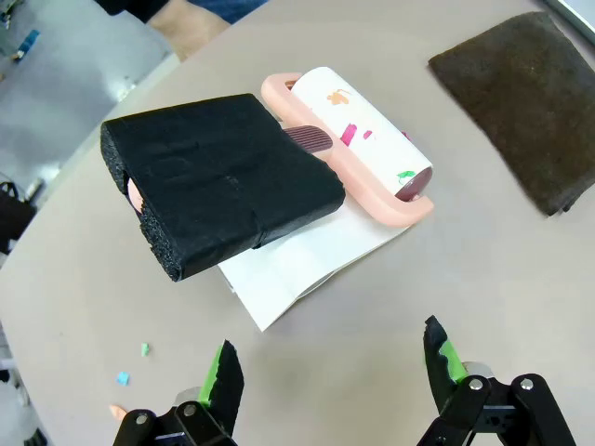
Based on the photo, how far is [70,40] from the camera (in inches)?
41.00

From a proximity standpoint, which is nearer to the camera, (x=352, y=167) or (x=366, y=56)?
(x=352, y=167)

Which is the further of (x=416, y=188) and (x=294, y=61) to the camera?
(x=294, y=61)

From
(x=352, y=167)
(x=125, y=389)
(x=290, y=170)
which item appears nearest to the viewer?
(x=290, y=170)

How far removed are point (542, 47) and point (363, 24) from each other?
0.181m

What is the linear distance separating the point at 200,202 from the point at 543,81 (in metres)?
0.303

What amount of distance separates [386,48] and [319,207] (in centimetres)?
20.8

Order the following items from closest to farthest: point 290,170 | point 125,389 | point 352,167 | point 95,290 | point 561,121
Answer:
point 290,170
point 352,167
point 561,121
point 125,389
point 95,290

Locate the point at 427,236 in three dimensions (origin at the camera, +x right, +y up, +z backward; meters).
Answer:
(0.095, -0.006, -0.235)

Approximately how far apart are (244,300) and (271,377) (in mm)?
63

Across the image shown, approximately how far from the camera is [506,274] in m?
0.218

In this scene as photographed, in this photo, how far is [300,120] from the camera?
0.654 ft

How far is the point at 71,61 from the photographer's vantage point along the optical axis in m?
1.124

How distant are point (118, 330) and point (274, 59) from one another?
0.950 ft

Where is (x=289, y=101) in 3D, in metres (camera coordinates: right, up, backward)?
(-0.005, 0.081, -0.205)

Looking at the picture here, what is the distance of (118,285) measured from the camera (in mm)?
275

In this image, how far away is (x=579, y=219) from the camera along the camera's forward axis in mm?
211

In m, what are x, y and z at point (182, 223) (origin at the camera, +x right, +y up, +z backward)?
(-0.041, 0.002, -0.115)

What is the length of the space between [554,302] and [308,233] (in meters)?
0.208

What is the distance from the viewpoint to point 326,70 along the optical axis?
213mm

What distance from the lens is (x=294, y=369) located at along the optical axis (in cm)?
23.5

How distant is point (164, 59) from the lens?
60.33 inches

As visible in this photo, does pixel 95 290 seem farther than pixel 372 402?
Yes
